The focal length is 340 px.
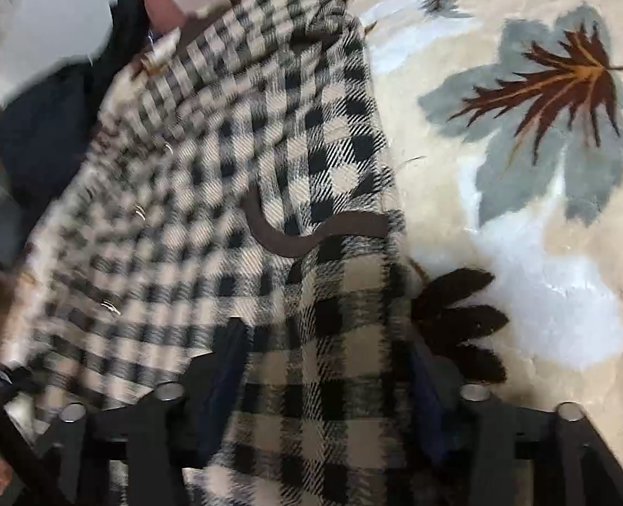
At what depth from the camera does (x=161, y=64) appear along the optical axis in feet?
1.613

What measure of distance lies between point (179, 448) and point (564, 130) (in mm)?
180

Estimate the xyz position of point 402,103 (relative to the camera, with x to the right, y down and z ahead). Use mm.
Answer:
(51, -83, 175)

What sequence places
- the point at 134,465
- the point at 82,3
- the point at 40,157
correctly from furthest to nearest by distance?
the point at 82,3 > the point at 40,157 > the point at 134,465

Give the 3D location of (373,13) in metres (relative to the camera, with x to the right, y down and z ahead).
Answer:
(0.052, -0.199, 0.234)

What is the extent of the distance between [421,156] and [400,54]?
0.094 meters

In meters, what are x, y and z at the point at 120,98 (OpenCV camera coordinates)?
(-0.354, -0.279, 0.520)

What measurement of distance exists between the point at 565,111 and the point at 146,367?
0.888 feet

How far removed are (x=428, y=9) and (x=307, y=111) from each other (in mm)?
134

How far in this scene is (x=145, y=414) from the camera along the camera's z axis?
0.221ft

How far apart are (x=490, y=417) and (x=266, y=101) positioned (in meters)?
0.232

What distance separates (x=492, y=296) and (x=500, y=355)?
2.2 cm

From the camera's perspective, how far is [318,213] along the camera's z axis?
0.509 feet

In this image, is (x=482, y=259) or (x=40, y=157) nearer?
(x=482, y=259)

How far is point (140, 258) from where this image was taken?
0.251 m

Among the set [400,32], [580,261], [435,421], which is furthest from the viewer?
[400,32]

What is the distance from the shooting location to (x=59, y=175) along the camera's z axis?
50.9 cm

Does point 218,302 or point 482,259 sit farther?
point 218,302

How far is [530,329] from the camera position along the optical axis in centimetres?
9.7

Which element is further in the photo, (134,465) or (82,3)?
(82,3)

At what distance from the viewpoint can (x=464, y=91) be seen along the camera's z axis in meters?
0.156

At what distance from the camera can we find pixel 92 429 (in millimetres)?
64

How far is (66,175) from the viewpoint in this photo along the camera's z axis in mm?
514
